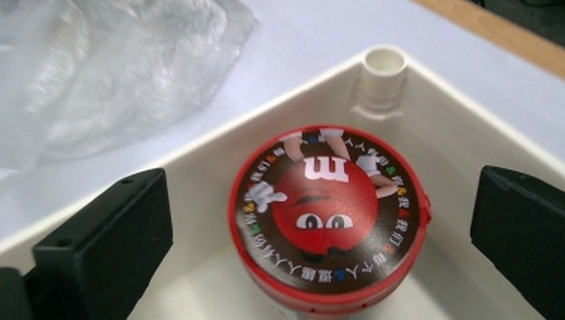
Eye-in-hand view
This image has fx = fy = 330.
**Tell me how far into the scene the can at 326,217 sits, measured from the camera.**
10.2 centimeters.

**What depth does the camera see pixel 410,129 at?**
14.9 centimeters.

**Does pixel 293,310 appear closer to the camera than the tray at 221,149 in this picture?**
Yep.

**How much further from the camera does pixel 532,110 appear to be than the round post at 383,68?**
7.3 centimeters.

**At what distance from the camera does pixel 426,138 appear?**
14.4 centimeters.

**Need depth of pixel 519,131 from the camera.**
20.7 centimeters.

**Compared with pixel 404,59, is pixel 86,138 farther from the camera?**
Yep.

